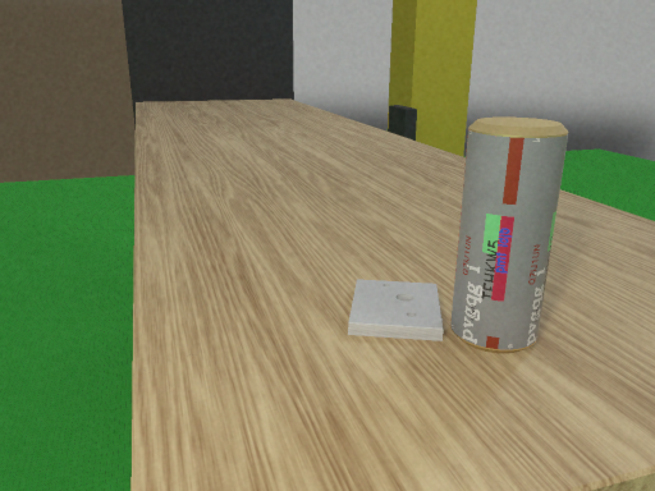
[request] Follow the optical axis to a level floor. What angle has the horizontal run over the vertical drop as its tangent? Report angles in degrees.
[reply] 70°
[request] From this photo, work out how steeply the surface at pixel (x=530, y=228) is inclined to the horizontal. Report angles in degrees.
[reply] 90°
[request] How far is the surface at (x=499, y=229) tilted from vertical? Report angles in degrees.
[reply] 0°
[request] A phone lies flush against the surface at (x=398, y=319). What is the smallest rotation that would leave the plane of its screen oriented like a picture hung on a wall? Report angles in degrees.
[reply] 89°
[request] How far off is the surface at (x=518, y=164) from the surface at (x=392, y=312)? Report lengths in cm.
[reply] 12.7cm
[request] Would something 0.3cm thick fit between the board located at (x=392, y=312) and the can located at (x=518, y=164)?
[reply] Yes
